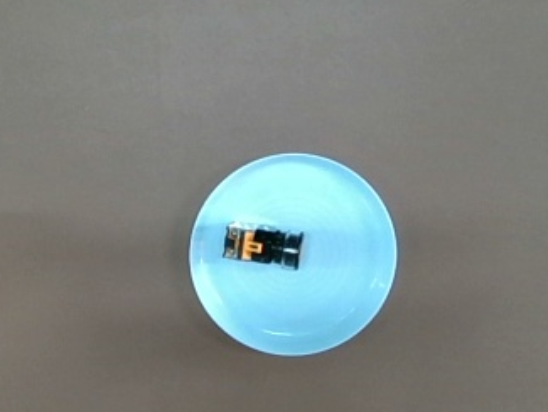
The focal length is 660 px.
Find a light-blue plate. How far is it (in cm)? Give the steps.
Pixel: (282, 311)
Edge pixels: (222, 326), (365, 183)
Apparent span = √((365 - 222)² + (326 - 183)²) = 202 px
True span ≈ 18.4 cm
Distance = focal length · true span / apparent span = 660 · 18.4 / 202 = 60.1 cm
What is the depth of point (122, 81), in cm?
58.3
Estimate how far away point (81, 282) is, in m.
0.615
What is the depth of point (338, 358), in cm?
62.0
